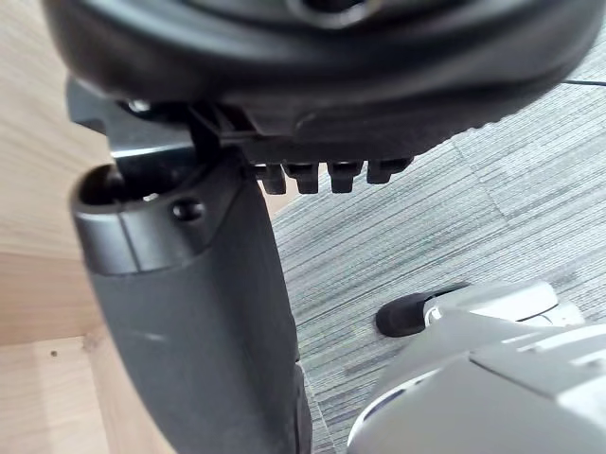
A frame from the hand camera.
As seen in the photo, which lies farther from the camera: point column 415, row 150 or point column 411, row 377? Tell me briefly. Point column 411, row 377 is deeper.
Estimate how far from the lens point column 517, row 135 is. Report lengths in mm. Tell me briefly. About 555 mm from the camera.
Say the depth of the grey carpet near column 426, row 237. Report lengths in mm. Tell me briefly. I'd say 570 mm.
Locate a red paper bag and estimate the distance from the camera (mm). I can't answer that: there isn't a red paper bag in the photo.
